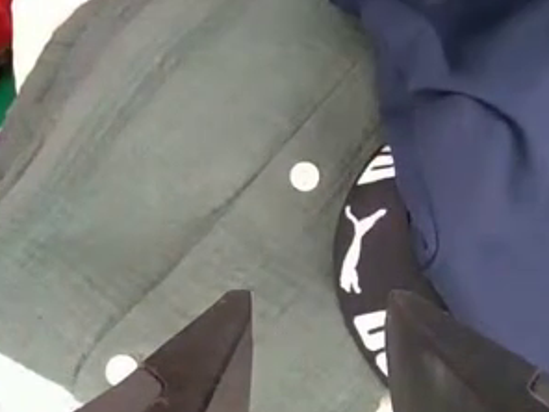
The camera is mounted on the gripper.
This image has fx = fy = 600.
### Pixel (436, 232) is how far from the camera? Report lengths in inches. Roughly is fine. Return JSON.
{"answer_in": 9}

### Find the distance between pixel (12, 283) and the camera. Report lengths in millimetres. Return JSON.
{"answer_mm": 236}

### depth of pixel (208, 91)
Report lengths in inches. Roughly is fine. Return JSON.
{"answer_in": 10}

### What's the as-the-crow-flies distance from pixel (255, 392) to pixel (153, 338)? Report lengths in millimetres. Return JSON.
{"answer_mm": 43}

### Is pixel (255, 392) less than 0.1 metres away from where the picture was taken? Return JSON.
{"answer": false}

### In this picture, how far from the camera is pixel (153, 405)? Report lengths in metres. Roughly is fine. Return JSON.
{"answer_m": 0.06}

